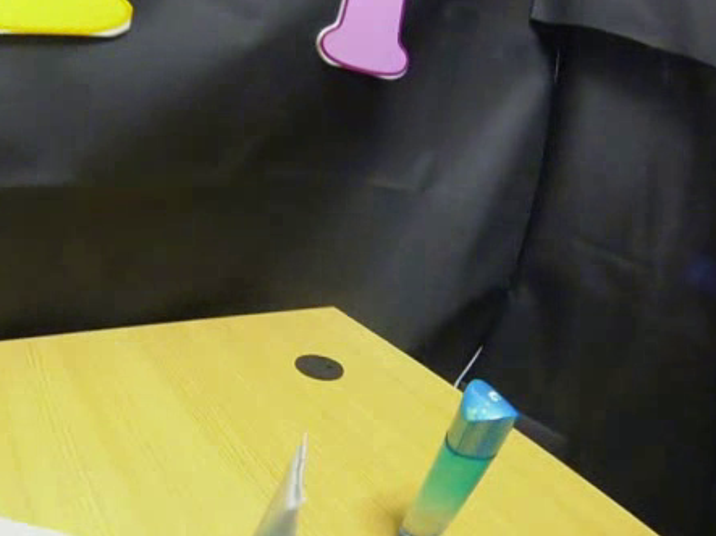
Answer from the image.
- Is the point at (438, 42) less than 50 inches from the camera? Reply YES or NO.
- YES
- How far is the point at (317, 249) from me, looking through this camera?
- 25.9 inches
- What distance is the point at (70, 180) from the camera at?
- 16.6 inches
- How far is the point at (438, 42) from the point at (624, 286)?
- 20.6 inches
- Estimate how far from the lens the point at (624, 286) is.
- 32.3 inches
